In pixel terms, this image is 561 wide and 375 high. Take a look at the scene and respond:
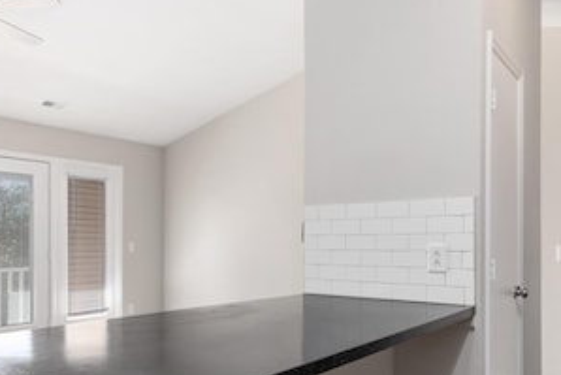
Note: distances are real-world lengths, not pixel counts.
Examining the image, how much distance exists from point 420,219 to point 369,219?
0.21 meters

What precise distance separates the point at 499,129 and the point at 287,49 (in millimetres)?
2966

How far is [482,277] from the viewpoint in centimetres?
225

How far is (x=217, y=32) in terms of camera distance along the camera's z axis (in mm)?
4441

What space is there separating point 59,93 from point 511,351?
406 cm

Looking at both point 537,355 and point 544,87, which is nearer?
point 537,355

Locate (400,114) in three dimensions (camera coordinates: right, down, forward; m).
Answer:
(0.48, -0.30, 2.41)

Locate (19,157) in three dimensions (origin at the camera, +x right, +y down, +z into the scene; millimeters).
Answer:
(-2628, -311, 4865)

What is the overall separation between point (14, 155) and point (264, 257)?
282cm

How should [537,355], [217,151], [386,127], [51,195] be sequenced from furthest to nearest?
1. [217,151]
2. [51,195]
3. [537,355]
4. [386,127]

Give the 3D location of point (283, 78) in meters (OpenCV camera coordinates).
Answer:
(-0.03, -1.12, 5.71)

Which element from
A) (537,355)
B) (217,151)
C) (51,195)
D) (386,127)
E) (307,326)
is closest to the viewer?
(307,326)

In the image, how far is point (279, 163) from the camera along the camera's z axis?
5.69 metres

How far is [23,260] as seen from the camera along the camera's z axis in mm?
4861

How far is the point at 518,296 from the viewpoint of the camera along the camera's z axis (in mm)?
2711

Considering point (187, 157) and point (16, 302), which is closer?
point (16, 302)

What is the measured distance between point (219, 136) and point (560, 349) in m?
3.82

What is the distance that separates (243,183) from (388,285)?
3671 millimetres

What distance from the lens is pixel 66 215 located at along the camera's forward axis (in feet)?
17.4

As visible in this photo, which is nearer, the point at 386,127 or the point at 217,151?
the point at 386,127

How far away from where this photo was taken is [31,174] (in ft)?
16.4

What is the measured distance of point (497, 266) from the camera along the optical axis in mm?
2464

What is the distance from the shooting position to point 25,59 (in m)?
3.98
